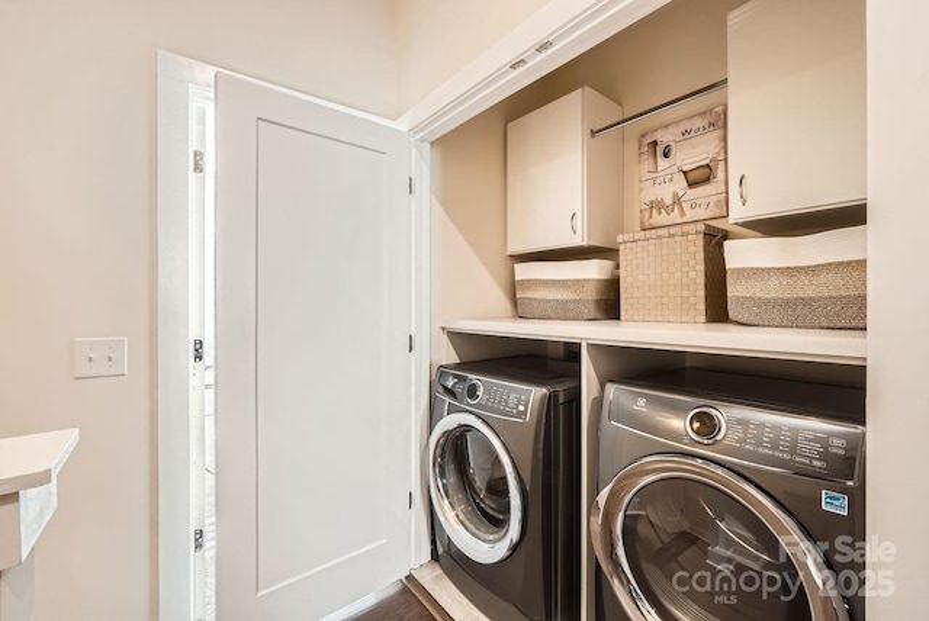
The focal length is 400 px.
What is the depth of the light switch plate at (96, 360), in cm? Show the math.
Endpoints: (72, 357), (128, 357)
Real span ≈ 18.0 cm
Span in the image = 128 − 72 = 56 px
Depth = focal length × real span / span in the image = 400 × 18.0 / 56 = 128.6 cm
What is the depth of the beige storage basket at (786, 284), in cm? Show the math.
Endpoints: (726, 278), (867, 278)
Real span ≈ 37.5 cm
Span in the image = 867 − 726 = 141 px
Depth = focal length × real span / span in the image = 400 × 37.5 / 141 = 106.4 cm
